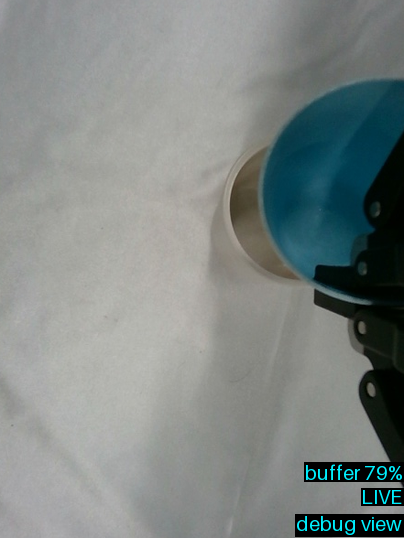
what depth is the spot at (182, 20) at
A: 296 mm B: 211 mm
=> A
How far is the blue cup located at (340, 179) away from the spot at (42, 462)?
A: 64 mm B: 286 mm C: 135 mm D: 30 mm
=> B
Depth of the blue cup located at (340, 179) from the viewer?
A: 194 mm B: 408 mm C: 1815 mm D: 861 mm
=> A
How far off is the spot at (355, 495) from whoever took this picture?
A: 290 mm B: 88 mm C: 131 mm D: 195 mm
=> A
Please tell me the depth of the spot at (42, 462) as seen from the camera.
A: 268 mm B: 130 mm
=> A
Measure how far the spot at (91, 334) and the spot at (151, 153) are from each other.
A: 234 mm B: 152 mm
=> B
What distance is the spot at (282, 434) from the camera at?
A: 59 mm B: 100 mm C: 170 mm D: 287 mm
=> D
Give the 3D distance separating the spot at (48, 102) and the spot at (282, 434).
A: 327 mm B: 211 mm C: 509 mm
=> A
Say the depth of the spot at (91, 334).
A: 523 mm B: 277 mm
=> B
